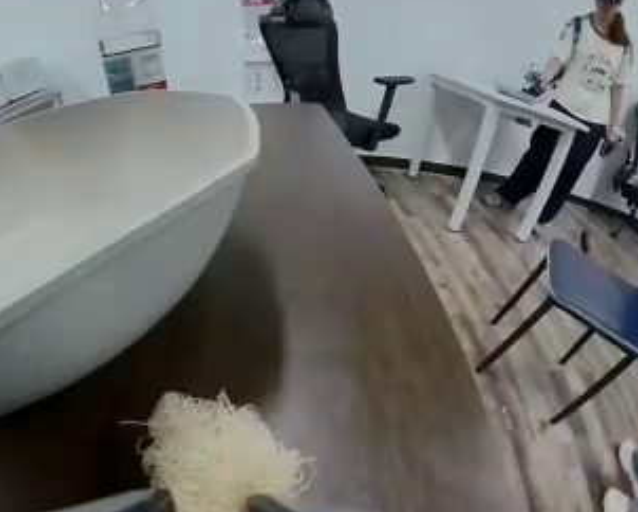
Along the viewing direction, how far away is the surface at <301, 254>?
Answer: approximately 230 mm
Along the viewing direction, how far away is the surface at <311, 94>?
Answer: approximately 1700 mm
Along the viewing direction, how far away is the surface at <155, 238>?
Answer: approximately 92 mm
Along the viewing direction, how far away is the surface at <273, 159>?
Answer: approximately 370 mm
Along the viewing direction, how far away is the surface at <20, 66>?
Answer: approximately 1539 mm
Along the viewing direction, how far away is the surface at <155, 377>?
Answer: approximately 132 mm
